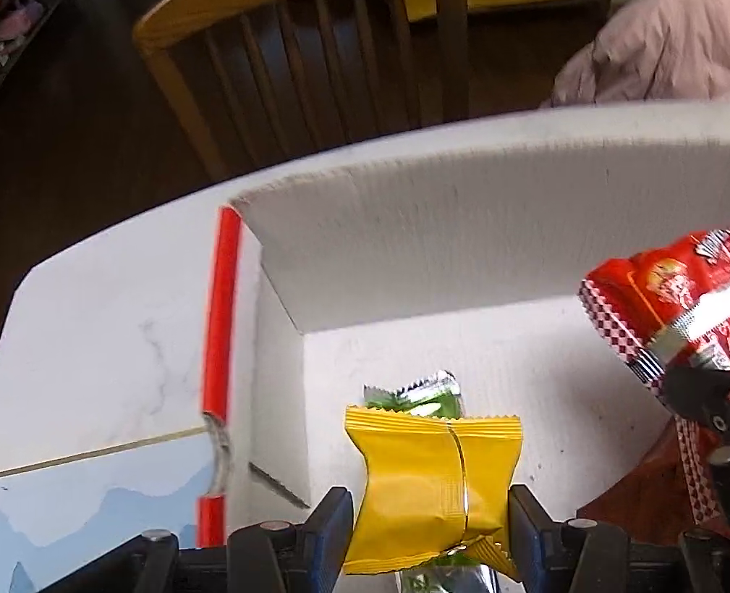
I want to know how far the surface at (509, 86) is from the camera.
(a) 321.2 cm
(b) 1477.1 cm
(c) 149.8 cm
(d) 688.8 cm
(c)
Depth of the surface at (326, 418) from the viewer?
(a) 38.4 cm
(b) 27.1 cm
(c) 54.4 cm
(b)
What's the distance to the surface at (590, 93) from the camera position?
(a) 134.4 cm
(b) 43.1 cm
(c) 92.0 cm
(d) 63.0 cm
(d)
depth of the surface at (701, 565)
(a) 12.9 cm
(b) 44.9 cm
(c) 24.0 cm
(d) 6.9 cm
(d)
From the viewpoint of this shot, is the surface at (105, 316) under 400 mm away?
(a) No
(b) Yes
(b)
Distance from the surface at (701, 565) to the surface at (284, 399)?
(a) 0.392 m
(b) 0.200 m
(b)
